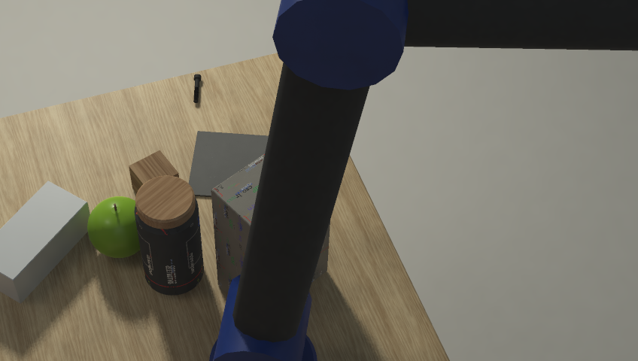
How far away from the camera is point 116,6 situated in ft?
7.908

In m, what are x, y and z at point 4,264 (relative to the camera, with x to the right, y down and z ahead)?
(-0.336, 0.090, 1.219)

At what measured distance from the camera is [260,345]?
107.0 centimetres

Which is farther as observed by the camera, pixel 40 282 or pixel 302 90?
pixel 40 282

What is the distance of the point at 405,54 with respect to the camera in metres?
2.347

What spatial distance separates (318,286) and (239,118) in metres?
0.266

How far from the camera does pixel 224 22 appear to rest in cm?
238.9

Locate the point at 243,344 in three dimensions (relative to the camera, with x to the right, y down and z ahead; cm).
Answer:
(-7.1, 15.5, 107.1)

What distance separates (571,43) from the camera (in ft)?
2.824

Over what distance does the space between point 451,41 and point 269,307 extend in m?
0.339

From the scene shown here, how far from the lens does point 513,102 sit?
2272mm

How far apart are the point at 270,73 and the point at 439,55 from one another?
0.939m

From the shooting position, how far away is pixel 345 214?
4.371 ft

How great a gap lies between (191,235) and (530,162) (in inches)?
44.64

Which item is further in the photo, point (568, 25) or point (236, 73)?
point (236, 73)

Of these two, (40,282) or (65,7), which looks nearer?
(40,282)

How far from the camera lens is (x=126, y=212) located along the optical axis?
1.248m
